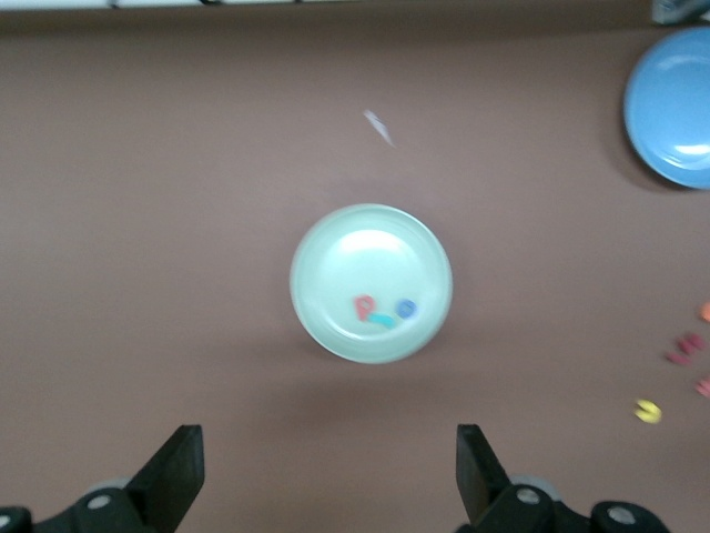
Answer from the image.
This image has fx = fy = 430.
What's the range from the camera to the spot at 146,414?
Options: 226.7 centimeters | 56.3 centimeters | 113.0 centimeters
56.3 centimeters
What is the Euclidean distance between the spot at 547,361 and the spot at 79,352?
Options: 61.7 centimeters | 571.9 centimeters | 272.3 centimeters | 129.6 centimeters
61.7 centimeters
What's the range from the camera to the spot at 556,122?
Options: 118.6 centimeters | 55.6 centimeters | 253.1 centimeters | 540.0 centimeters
55.6 centimeters
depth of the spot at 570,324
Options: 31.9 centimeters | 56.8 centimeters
56.8 centimeters
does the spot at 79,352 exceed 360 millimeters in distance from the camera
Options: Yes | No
Yes
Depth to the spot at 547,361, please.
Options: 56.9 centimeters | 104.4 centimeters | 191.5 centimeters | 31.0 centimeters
56.9 centimeters
